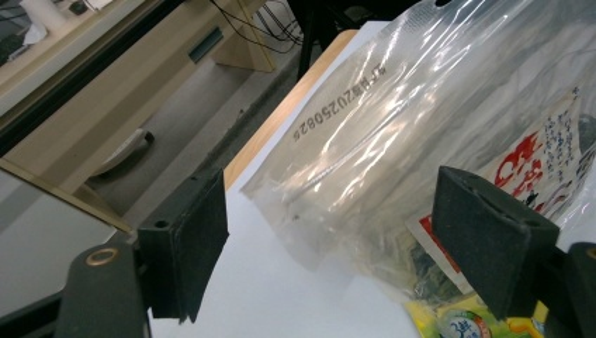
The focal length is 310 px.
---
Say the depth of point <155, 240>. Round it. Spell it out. seven centimetres
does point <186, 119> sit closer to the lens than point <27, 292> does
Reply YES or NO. NO
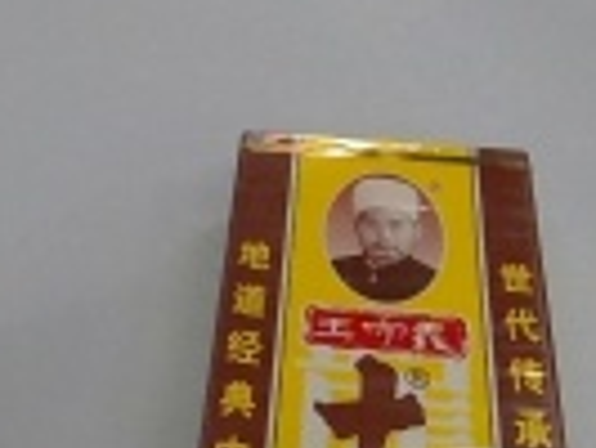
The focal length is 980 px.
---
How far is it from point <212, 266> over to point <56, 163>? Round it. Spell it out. five centimetres
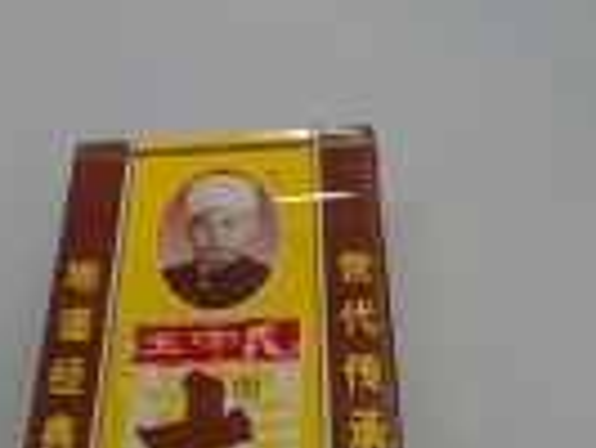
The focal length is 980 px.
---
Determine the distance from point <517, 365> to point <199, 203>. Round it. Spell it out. six centimetres
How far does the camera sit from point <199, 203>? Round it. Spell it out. eighteen centimetres
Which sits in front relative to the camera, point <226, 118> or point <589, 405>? point <589, 405>
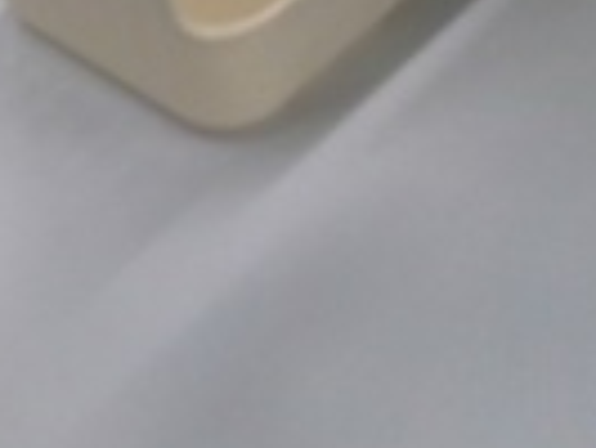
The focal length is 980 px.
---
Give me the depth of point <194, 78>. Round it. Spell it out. thirty centimetres
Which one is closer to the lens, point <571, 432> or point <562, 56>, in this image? point <571, 432>
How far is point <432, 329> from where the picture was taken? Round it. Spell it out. twenty-seven centimetres
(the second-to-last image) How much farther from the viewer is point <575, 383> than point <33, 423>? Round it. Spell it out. three centimetres
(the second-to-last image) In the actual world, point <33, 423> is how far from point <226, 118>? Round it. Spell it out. ten centimetres
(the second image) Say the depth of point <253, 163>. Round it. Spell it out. twenty centimetres
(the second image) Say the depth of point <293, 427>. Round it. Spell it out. sixteen centimetres
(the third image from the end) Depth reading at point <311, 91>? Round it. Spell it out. twenty-six centimetres
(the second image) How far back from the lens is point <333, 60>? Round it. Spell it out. twenty-seven centimetres
